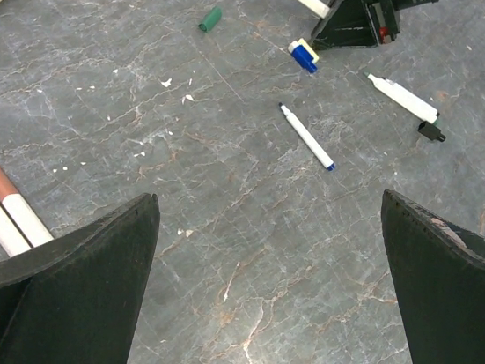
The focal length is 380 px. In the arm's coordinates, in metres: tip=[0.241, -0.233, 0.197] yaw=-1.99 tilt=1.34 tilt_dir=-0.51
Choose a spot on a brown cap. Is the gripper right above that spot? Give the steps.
Brown cap: at (0, 185)
Going straight down, the gripper lands at: (189, 269)
Error right in the picture ≈ -0.143 m
Error up in the picture ≈ 0.050 m
Picture right, in the arm's axes = (cos(yaw), sin(yaw)) = (cos(-1.99), sin(-1.99)) = (-0.407, -0.913)
Picture up, in the arm's axes = (-sin(yaw), cos(yaw)) = (0.913, -0.407)
Move = error right × picture right + error up × picture up = -0.143 × (-0.407, -0.913) + 0.050 × (0.913, -0.407) = (0.104, 0.110) m
Goal = tip + move = (0.241, -0.233) + (0.104, 0.110) = (0.345, -0.123) m
Distance to move = √(0.104² + 0.110²) = 0.151 m
Lined up (within 0.02 m)? 0.151 ≥ 0.02, so no
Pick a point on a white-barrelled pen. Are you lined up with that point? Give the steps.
White-barrelled pen: at (303, 132)
Going straight down, the gripper lands at: (189, 269)
Error right in the picture ≈ 0.101 m
Error up in the picture ≈ 0.139 m
Picture right, in the arm's axes = (cos(yaw), sin(yaw)) = (cos(-1.99), sin(-1.99)) = (-0.407, -0.913)
Picture up, in the arm's axes = (-sin(yaw), cos(yaw)) = (0.913, -0.407)
Move = error right × picture right + error up × picture up = 0.101 × (-0.407, -0.913) + 0.139 × (0.913, -0.407) = (0.086, -0.149) m
Goal = tip + move = (0.241, -0.233) + (0.086, -0.149) = (0.327, -0.382) m
Distance to move = √(0.086² + (-0.149)²) = 0.172 m
Lined up (within 0.02 m)? 0.172 ≥ 0.02, so no
